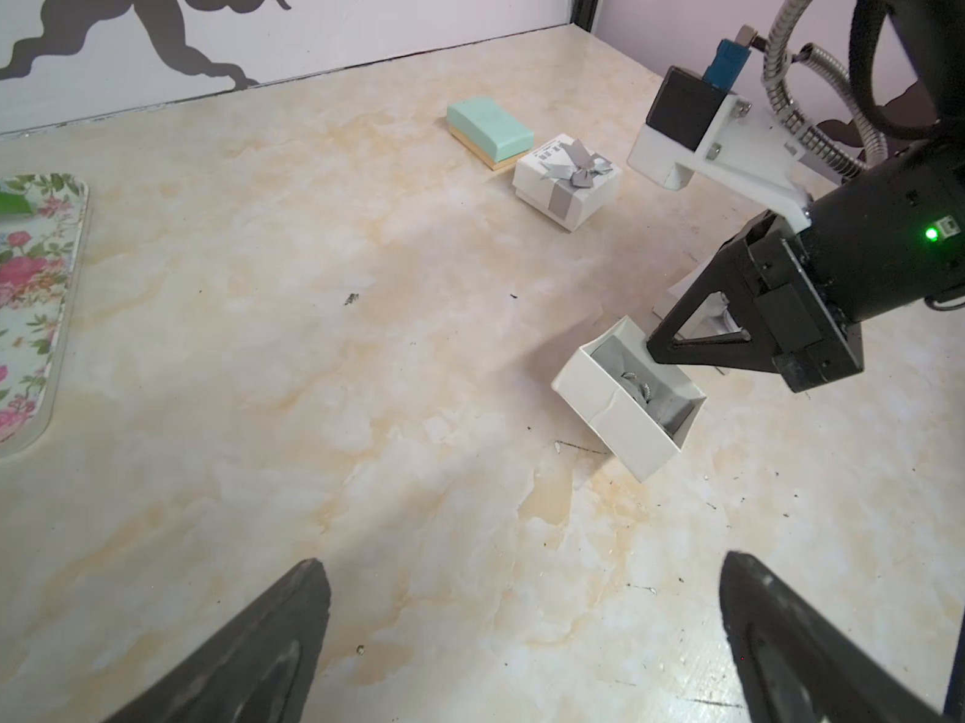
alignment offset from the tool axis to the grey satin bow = Right: 66 mm; up: 58 mm
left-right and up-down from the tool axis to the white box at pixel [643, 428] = Right: 65 mm; down: 44 mm
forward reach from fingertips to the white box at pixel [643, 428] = 113 mm
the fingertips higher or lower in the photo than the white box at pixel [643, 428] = Lower
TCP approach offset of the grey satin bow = 352 mm
